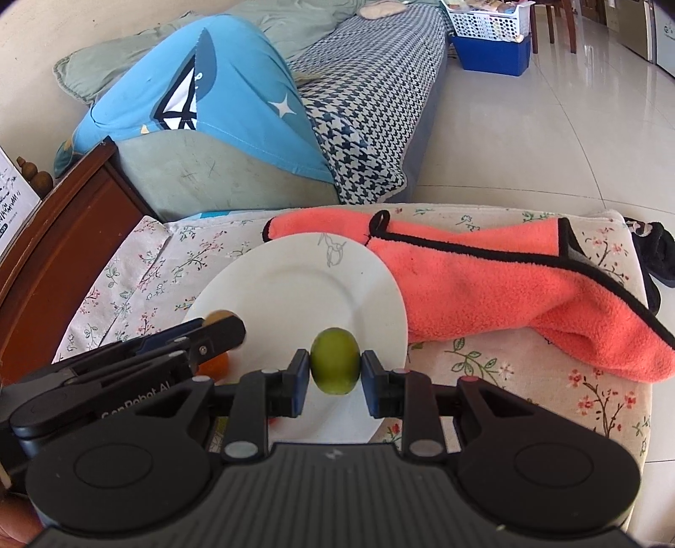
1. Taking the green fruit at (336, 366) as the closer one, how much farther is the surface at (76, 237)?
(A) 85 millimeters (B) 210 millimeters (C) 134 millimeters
B
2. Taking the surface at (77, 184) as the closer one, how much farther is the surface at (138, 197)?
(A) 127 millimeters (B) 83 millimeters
A
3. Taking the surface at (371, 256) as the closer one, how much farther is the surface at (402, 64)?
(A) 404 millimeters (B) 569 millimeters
A
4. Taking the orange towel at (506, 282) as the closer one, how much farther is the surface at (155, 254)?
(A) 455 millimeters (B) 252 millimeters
B
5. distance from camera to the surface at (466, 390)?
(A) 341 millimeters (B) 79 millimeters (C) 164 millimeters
B
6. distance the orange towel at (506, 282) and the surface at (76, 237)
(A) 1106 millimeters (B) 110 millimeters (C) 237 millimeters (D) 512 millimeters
D
